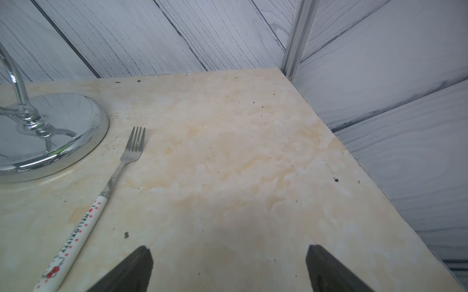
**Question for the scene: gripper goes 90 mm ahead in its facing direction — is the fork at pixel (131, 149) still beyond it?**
yes

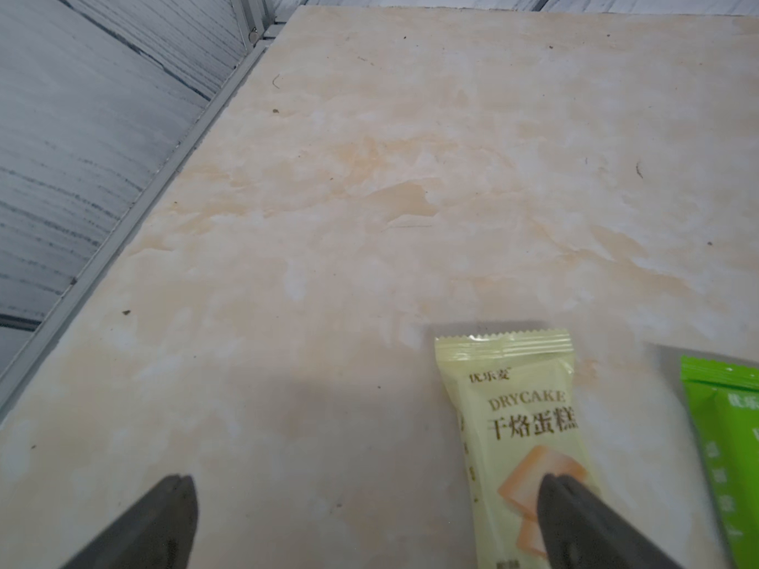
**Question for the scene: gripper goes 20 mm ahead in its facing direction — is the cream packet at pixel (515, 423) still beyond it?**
yes

